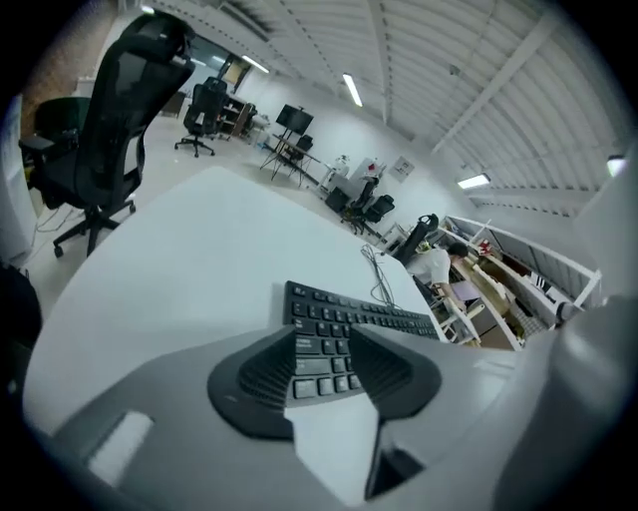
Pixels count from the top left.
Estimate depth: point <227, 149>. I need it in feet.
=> 8
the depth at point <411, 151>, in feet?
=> 10
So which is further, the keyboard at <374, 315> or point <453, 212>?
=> point <453, 212>
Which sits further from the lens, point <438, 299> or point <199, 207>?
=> point <438, 299>
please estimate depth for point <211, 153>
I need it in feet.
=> 6
